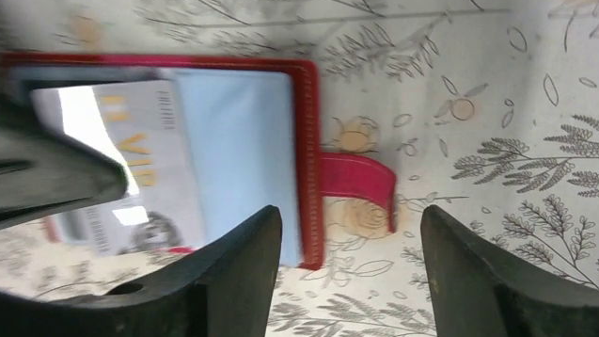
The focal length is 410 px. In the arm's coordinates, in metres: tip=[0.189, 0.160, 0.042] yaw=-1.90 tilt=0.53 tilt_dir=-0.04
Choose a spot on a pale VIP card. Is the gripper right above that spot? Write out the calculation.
Pale VIP card: pixel (120, 117)
Spot straight below the gripper: (366, 172)
Offset right in the picture ≈ -0.113 m
Offset up in the picture ≈ 0.025 m
Picture right, in the arm's axes = (cos(yaw), sin(yaw)) = (cos(-1.90), sin(-1.90)) = (-0.323, -0.946)
Picture up, in the arm's axes = (-sin(yaw), cos(yaw)) = (0.946, -0.323)
Move = offset right × picture right + offset up × picture up = -0.113 × (-0.323, -0.946) + 0.025 × (0.946, -0.323) = (0.060, 0.099) m
Target = tip + move = (0.189, 0.160) + (0.060, 0.099) = (0.249, 0.259) m
Length of the move = √(0.060² + 0.099²) = 0.116 m
Lined up (within 0.02 m)? 0.116 ≥ 0.02, so no
